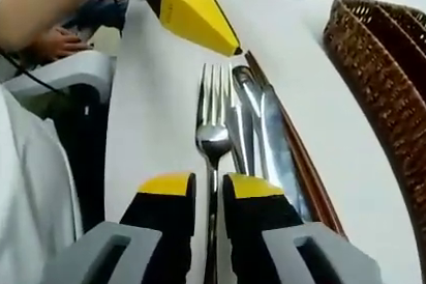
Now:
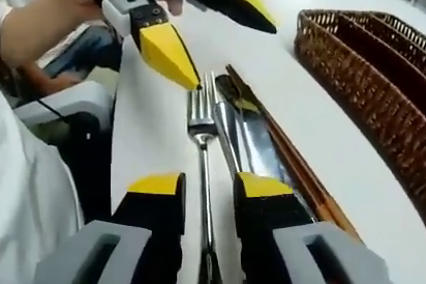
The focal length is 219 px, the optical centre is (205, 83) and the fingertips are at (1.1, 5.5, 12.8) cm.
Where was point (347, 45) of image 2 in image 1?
[386, 48]
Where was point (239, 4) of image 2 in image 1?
out of view
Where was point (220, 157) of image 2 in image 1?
[229, 161]
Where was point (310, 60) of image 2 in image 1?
[341, 57]
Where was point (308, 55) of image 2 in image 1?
[339, 50]
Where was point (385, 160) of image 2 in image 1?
[402, 191]
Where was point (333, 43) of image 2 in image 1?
[372, 44]
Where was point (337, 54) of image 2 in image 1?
[376, 59]
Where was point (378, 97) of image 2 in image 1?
[408, 117]
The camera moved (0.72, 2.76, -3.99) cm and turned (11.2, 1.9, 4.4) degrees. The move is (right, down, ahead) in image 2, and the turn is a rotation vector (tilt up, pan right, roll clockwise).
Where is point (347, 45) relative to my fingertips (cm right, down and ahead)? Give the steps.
Same point in image 1: (386, 48)
Lens distortion: too large to triangulate
Depth by eye: about 26.2 cm
Right of the camera: about 20.3 cm
Down from the camera: about -5.4 cm
Offset = (right, down, depth) - fingertips = (20.3, -5.4, 26.2) - (1.1, 5.5, 12.8) = (19.2, -10.9, 13.4) cm
If I closed now, would that point be between the fingertips? no
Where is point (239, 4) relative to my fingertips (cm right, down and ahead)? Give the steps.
Same point in image 1: out of view, so can't triangulate
Depth by eye: about 17.6 cm
Right of the camera: about 2.9 cm
Down from the camera: about -6.6 cm
Offset = (right, down, depth) - fingertips = (2.9, -6.6, 17.6) - (1.1, 5.5, 12.8) = (1.8, -12.1, 4.8) cm
If I closed now, would that point be between the fingertips? no
